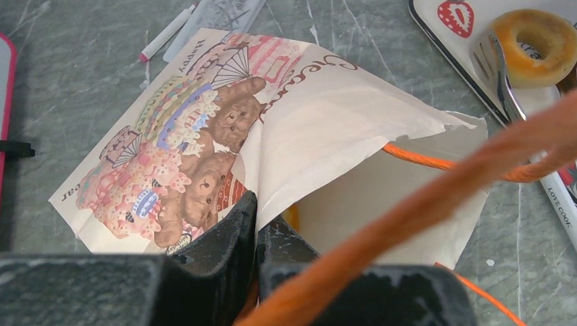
Q: When you look at this photo, can you tell me which of the two, the point at (396, 114) or the point at (330, 85), is positioned farther away from the camera that took it?
A: the point at (330, 85)
Q: How far into the scene is the point at (488, 90), counting from the camera? Answer in centimeters.
A: 40.3 centimetres
Q: Between the point at (306, 138) and the point at (131, 11), how much farther out is the latter? Answer in centimeters.
A: 30.6 centimetres
Q: From where this photo was taken, how far away is the point at (496, 8)? Answer in centimeters.
A: 44.4 centimetres
Q: How far away does the point at (96, 44) sit from the point where this was shot? Answer in centimeters.
A: 43.1 centimetres
Q: Can you measure the point at (496, 8) to the point at (330, 85)? Answer in centimeters.
A: 41.1 centimetres
Q: The point at (96, 44) and the point at (488, 90): distance? Answer in centimeters.
A: 50.2 centimetres
